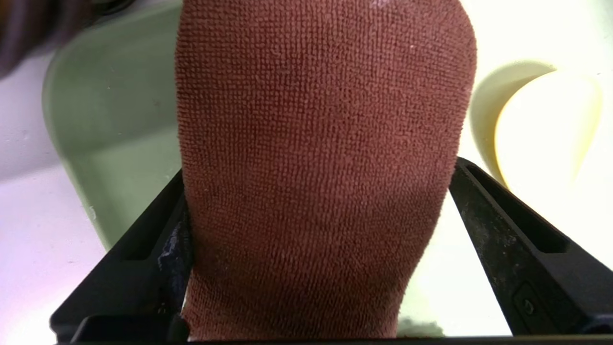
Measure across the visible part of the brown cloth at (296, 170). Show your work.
True size: about 7.4 cm
Endpoints: (183, 170), (453, 170)
Apparent size = 453 - 183 = 270 px
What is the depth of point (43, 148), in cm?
13.5
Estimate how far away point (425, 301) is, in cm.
14.8
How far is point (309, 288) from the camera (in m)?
0.082
